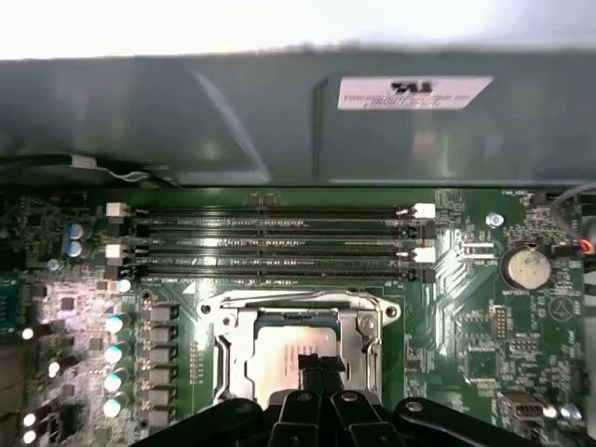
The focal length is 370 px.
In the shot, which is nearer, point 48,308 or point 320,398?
point 320,398

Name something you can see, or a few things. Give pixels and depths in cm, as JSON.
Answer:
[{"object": "grey case wall", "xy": [279, 112], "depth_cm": 9.3}, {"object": "cpu cover", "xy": [231, 350], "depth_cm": 18.3}, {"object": "coin battery", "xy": [525, 268], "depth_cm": 17.8}]

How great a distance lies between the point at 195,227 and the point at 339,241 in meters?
0.075

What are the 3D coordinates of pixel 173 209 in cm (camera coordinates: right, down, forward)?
(-6.5, -0.9, 19.2)

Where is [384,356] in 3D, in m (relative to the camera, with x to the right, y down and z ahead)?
(0.043, 0.064, 0.184)

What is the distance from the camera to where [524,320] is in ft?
0.598

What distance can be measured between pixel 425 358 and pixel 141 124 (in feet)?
0.539

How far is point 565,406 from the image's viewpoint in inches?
7.05

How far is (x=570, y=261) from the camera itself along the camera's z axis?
0.599 ft

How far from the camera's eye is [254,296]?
18.7 cm

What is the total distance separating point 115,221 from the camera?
7.09 inches

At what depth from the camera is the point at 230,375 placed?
0.182 meters

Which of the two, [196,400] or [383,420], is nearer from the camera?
[383,420]

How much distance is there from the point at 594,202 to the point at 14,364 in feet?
1.022

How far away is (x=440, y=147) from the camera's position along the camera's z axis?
0.121 m

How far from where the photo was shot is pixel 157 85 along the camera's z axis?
0.080 metres

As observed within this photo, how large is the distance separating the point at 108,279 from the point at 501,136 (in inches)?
7.45

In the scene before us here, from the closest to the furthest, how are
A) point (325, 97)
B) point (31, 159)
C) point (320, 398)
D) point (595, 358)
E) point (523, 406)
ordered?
1. point (325, 97)
2. point (320, 398)
3. point (31, 159)
4. point (523, 406)
5. point (595, 358)
